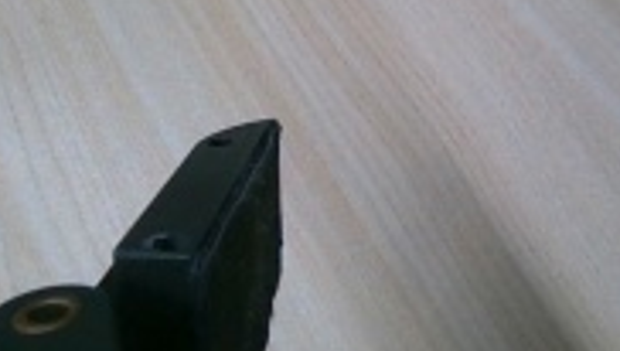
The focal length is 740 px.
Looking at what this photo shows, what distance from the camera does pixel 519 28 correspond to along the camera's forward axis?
6.18 inches

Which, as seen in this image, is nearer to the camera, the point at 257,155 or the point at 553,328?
the point at 257,155

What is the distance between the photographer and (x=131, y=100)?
0.174 m

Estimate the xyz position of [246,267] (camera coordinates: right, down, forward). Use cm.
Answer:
(-0.7, 1.0, 8.7)

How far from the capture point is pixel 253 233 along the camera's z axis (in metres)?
0.090

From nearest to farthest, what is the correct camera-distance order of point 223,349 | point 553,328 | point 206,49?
point 223,349
point 553,328
point 206,49

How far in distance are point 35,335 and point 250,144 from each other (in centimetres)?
3.6

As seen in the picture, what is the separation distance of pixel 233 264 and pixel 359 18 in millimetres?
99

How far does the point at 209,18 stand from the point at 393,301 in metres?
0.079

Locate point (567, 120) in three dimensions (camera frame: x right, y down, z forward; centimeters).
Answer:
(5.4, -1.1, 14.9)

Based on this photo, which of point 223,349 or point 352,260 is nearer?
point 223,349

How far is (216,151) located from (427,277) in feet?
0.221

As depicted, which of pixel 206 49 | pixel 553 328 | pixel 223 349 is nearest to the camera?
pixel 223 349

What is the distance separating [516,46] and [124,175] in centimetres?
9.1

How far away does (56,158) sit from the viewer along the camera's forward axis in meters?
0.174

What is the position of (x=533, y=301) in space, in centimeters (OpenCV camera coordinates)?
(4.3, 2.4, 14.1)

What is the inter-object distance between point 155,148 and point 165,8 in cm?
3.5

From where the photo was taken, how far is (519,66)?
0.507 feet

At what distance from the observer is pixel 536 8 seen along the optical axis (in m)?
0.157

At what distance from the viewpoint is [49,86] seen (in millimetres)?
180

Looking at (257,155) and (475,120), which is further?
(475,120)

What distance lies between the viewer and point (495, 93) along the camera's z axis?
0.154 m

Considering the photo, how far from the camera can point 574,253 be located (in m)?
0.141
